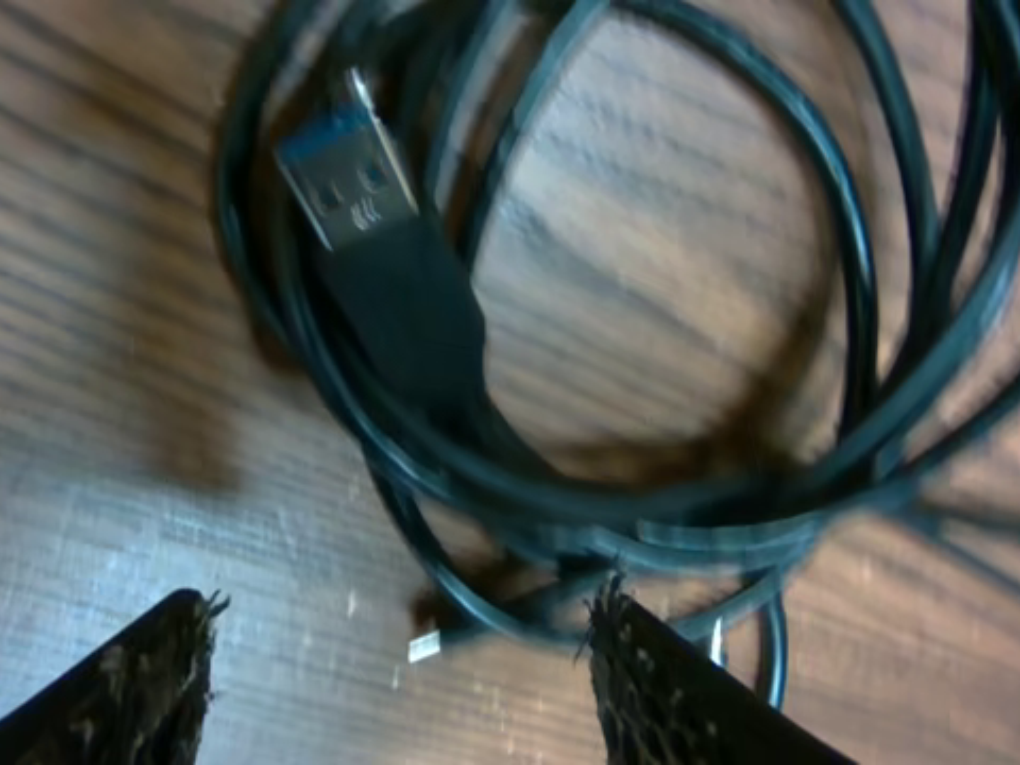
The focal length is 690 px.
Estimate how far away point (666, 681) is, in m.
0.069
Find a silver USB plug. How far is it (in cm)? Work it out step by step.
Position in the image: (343, 168)
Edges: (294, 188), (391, 139)
Span in the image = sqrt((391 - 294)^2 + (188 - 139)^2) = 109 px
Physical span: about 1.3 cm
Distance from the camera = focal length * physical span / span in the image = 690 * 1.3 / 109 = 8.2 cm
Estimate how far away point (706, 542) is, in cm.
11.2
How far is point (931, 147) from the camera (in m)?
0.123
